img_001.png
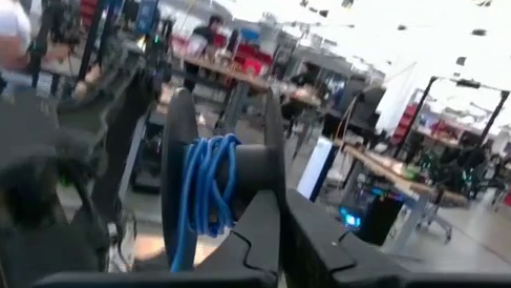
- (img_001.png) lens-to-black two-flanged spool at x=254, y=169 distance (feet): 0.4
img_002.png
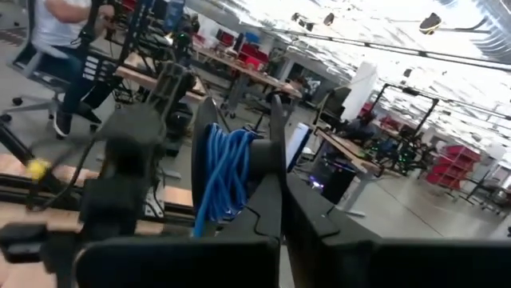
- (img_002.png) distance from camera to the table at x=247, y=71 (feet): 14.6
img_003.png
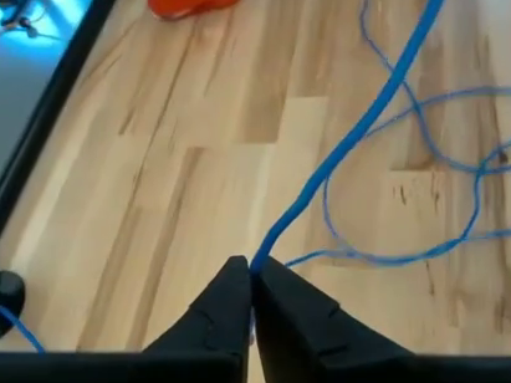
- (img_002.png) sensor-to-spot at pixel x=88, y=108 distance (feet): 7.5
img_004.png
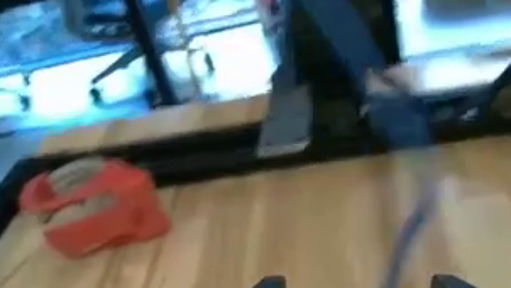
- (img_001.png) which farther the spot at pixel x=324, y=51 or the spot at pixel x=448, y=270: spot at pixel x=324, y=51
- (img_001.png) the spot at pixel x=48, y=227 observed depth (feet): 0.8
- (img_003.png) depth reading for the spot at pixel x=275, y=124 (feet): 1.2
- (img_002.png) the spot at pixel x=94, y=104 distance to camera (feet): 7.5
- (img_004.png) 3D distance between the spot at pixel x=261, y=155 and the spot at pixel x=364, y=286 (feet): 0.7
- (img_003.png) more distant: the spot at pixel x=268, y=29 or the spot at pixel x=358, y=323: spot at pixel x=268, y=29
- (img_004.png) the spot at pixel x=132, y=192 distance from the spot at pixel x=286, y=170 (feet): 0.5
